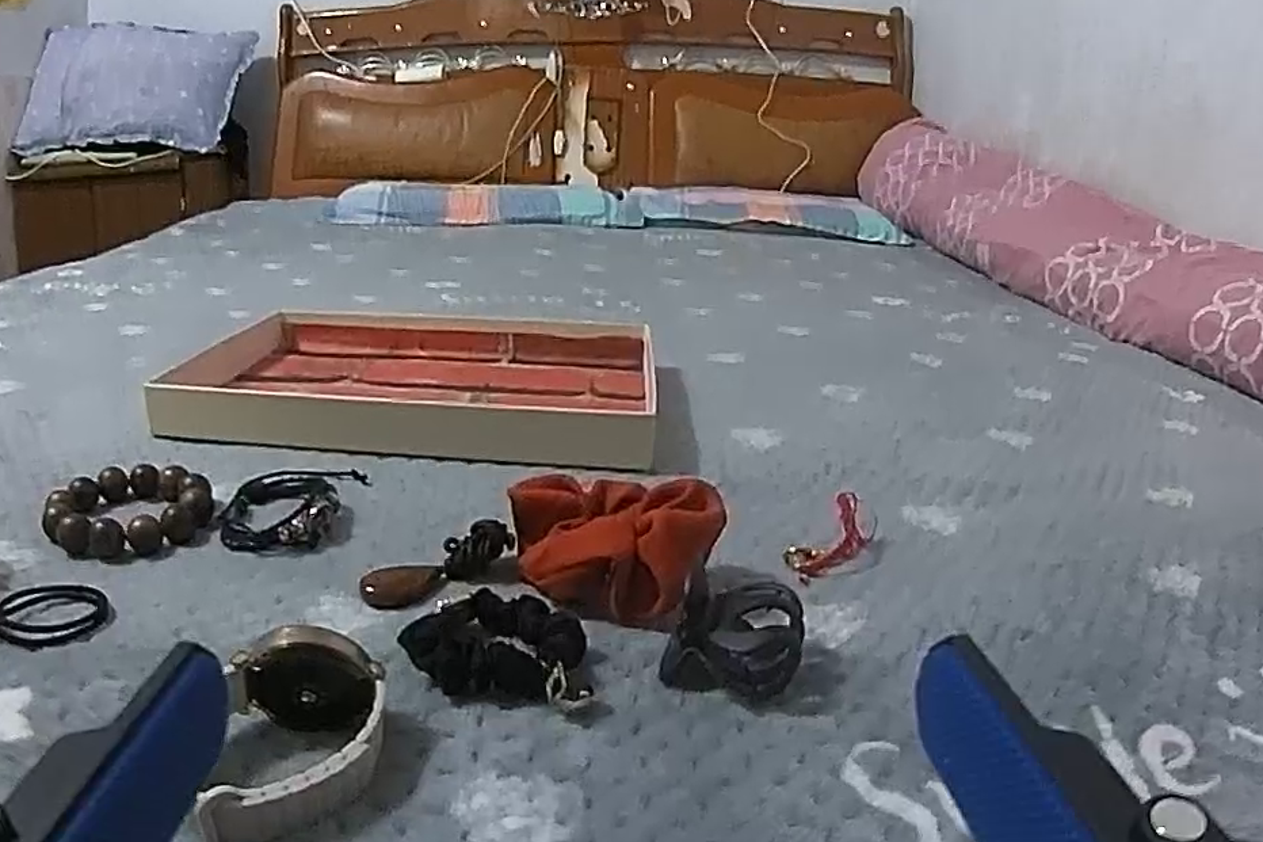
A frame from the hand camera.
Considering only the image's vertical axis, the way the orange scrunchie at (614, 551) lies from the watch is up.
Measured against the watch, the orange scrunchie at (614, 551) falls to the right in the image.
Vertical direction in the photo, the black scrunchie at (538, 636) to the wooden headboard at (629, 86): up.
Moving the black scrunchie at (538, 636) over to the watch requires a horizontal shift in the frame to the left.
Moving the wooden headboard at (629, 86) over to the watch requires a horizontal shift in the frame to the left.
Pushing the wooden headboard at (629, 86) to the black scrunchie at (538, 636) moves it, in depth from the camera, closer
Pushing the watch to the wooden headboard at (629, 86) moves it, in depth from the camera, farther
